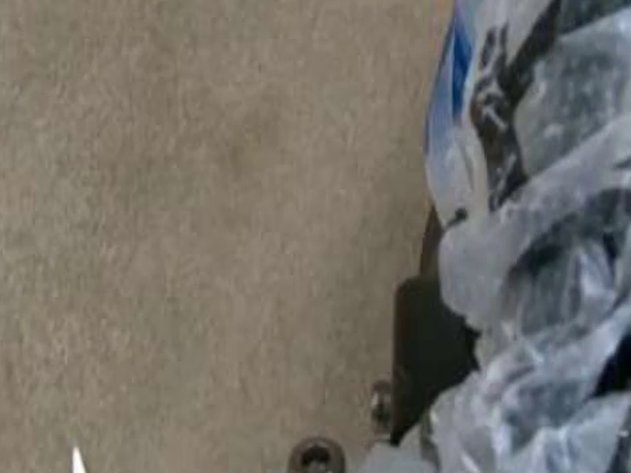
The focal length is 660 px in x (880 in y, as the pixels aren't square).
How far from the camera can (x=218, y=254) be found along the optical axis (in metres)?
0.401

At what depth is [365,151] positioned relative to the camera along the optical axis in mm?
422

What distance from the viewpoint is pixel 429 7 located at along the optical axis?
44.0 centimetres

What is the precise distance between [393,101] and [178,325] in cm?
17.1

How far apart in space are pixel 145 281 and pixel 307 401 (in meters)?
0.107

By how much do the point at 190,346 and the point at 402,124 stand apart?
0.557 ft

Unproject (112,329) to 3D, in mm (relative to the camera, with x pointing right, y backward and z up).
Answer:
(-113, -392, -40)

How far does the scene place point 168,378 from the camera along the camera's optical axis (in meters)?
0.391

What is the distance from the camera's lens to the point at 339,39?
1.398ft

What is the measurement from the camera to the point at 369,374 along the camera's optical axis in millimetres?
408

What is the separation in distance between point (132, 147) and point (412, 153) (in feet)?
0.561

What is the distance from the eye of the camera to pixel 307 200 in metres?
0.412

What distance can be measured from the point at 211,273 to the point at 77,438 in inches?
3.93

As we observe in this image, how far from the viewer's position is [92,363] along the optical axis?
0.390 meters

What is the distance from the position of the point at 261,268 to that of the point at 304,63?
0.101 metres

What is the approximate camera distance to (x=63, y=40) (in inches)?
16.05

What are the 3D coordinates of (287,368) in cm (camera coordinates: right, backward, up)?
(-1.5, -40.1, -6.0)

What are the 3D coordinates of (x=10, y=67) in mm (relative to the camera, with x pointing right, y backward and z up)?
(-170, -404, 72)
